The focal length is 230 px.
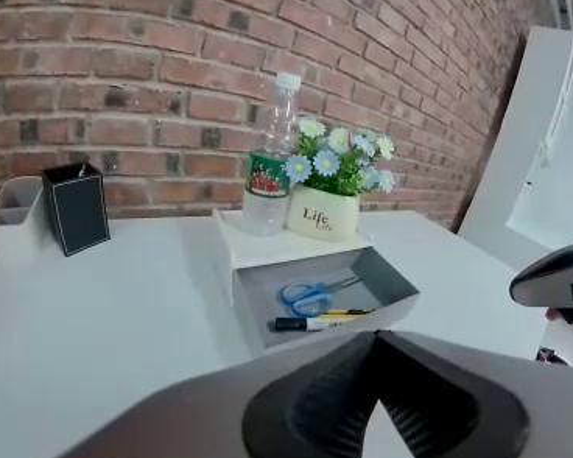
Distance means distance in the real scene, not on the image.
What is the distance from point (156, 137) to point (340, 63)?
44.0 cm

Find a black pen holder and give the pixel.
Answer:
(75,209)

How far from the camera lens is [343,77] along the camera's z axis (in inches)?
20.12

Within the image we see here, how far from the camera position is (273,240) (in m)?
0.361

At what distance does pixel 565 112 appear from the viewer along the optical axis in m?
0.711

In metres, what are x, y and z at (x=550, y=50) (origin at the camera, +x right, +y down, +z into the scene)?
(1.234, -0.931, 0.474)

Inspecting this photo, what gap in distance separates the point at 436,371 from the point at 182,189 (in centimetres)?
54.4

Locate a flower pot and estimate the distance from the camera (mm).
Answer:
(324, 215), 357 mm

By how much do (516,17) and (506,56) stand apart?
9.89 inches

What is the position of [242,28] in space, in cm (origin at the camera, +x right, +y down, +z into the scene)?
(-11.6, -38.1, 38.9)

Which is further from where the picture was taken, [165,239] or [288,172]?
[165,239]

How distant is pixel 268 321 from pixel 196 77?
1.453 feet

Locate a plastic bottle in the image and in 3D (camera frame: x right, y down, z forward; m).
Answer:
(273,159), at (-0.020, -0.090, 0.310)

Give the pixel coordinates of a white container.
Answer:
(11, 215)

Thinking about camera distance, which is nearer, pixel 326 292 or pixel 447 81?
pixel 326 292

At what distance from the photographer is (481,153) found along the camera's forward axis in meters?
0.964

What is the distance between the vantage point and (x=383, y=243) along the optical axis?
55.3 cm

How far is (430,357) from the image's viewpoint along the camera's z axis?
69mm

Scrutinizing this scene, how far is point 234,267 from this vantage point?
0.298m

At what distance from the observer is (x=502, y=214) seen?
87.5 cm

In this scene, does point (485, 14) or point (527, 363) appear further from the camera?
point (485, 14)
